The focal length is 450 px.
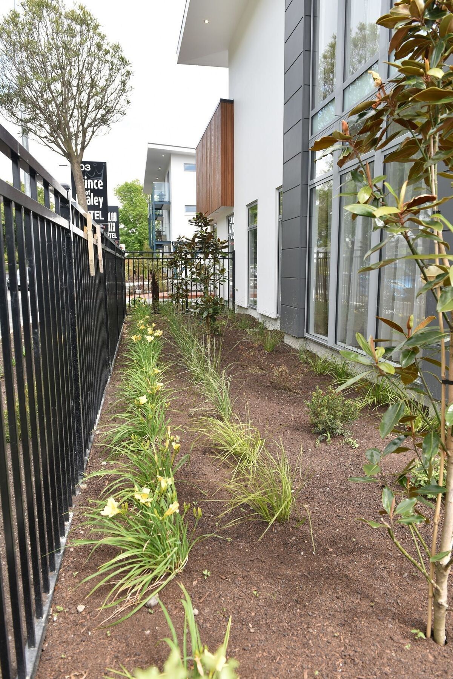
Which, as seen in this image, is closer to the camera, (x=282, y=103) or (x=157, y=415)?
(x=157, y=415)

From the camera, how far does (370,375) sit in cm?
501

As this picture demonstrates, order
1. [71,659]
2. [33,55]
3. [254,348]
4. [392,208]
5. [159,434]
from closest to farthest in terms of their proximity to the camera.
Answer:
[392,208] < [71,659] < [159,434] < [254,348] < [33,55]

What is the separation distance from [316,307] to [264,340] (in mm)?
1167

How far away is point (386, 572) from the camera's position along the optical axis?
2014 millimetres

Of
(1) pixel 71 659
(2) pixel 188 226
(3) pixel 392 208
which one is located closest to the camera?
(3) pixel 392 208

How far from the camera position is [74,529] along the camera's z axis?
218 cm

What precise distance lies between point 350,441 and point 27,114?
13820 mm

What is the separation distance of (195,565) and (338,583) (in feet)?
2.10

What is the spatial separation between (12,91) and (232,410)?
1298 centimetres

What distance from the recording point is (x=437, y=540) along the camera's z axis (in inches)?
89.0

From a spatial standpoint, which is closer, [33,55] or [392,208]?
[392,208]

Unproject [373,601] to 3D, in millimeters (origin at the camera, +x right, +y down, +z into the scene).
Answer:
(601, 1074, 1835)

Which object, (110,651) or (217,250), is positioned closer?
(110,651)

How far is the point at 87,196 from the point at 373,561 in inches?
504

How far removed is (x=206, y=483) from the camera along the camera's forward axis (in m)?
2.79

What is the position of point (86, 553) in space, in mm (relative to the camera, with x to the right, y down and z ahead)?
(-689, 1059, 2211)

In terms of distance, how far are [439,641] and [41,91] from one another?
14931mm

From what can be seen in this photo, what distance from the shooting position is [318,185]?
6.57 meters

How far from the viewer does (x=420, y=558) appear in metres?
1.65

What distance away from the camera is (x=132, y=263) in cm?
1403

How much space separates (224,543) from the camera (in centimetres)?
225

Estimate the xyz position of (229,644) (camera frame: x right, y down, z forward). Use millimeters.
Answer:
(10, 1116, 1640)
